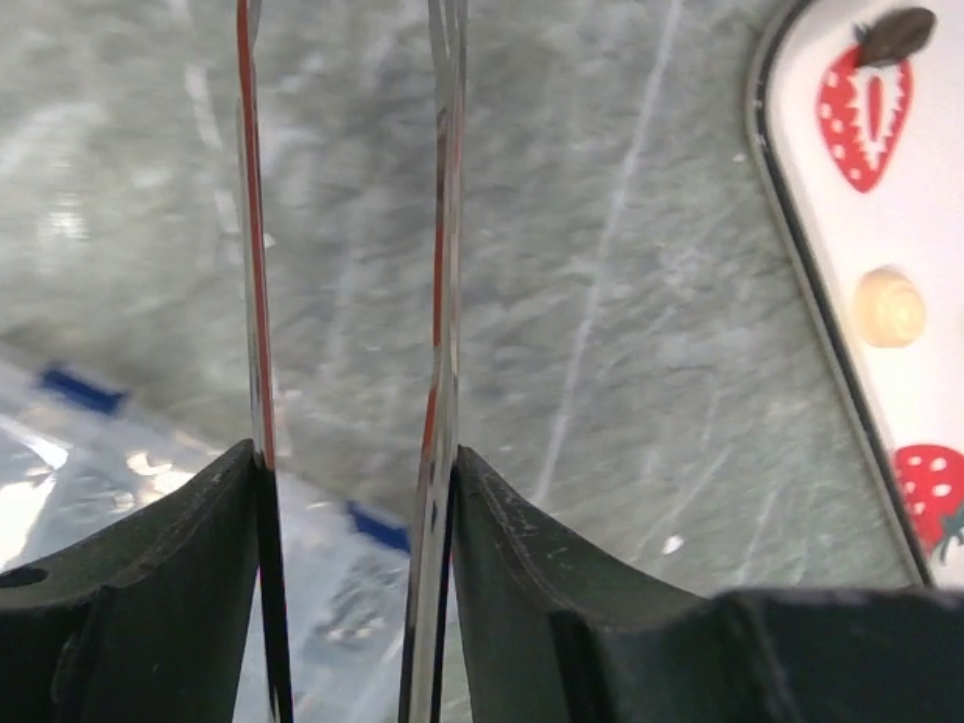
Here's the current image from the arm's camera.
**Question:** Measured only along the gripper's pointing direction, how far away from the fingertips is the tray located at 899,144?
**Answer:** ~183 millimeters.

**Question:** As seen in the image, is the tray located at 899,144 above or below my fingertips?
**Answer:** Above.

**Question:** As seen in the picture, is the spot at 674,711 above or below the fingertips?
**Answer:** Below.

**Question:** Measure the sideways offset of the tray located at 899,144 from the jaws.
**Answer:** 227 millimeters to the right.

